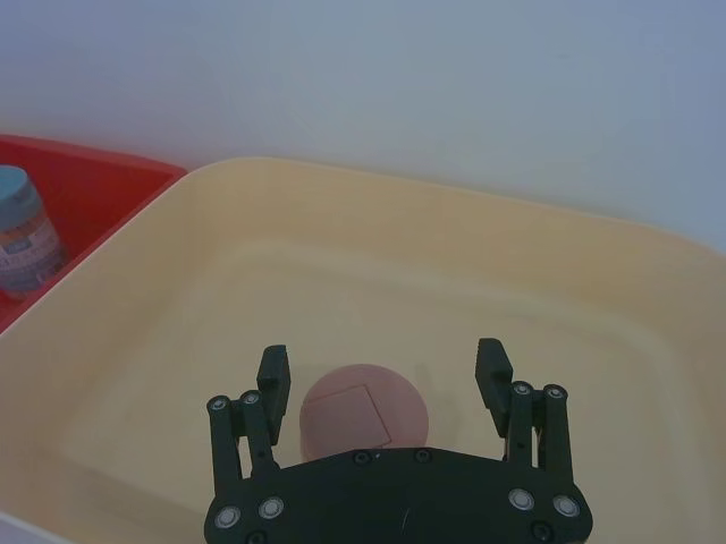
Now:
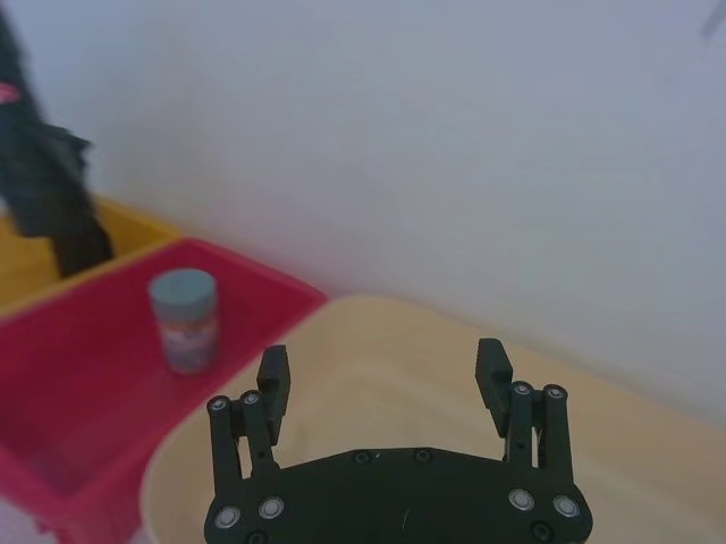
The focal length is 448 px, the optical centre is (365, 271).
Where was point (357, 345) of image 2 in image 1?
[240, 221]
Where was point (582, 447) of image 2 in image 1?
[499, 275]
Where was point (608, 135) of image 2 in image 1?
out of view
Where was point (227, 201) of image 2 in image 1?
[36, 79]
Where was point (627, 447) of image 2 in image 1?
[543, 263]
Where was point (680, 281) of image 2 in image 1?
[579, 57]
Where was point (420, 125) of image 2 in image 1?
out of view
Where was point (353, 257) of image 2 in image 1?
[212, 120]
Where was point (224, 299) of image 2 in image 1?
[67, 204]
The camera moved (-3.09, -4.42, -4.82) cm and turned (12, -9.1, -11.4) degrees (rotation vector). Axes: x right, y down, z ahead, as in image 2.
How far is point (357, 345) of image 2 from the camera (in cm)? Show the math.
Same point in image 1: (240, 221)
Lens distortion: small
With the camera's turn undone = (240, 221) rotated by (-12, 9.1, 11.4) degrees = (317, 299)
Parallax in y = 299 - 345 = -46 px
Pixels from centre = 299 - 271 = 28 px
Depth = (focal length * move down - pixels from centre * move ahead) / parallax = (448 * (-4.42) - 28 * (-4.82)) / (-46) = (-1980.16 - (-134.96)) / (-46) = -1845.2 / (-46) = 40.1 cm
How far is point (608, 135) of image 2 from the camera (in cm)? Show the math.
Same point in image 1: out of view, so can't triangulate
Depth by eye ≈ 26.8 cm
